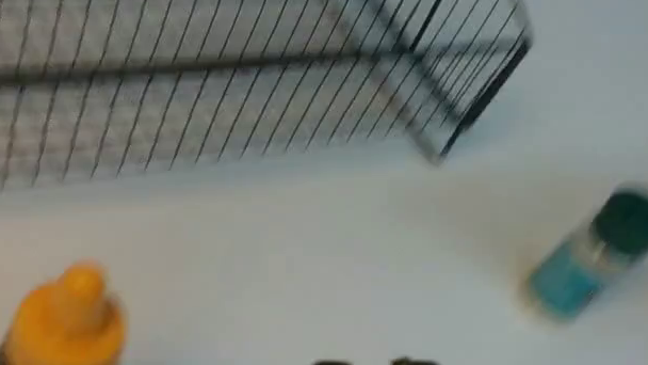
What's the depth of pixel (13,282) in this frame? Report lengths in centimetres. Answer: roughly 47.2 cm
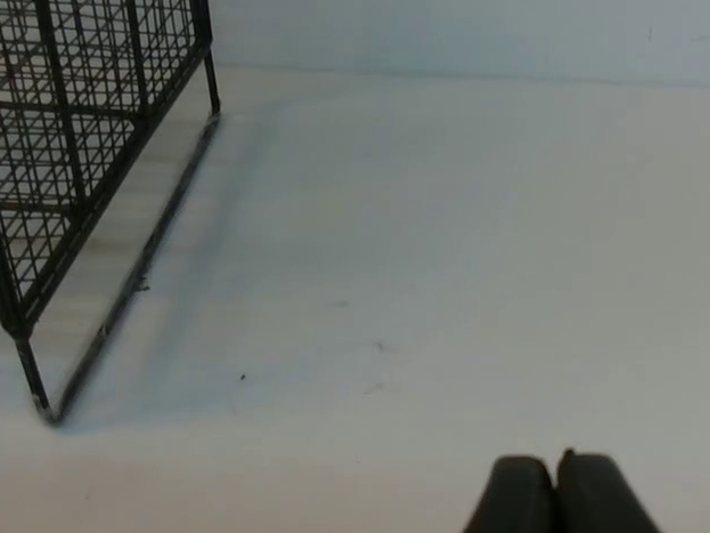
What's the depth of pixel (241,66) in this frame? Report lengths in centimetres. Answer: roughly 61.4 cm
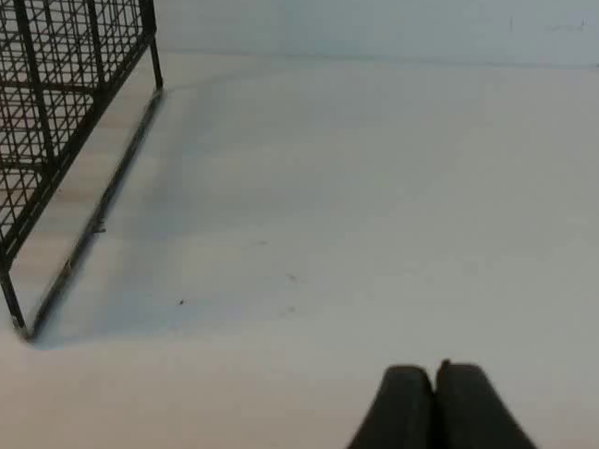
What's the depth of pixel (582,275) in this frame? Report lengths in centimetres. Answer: roughly 38.3 cm
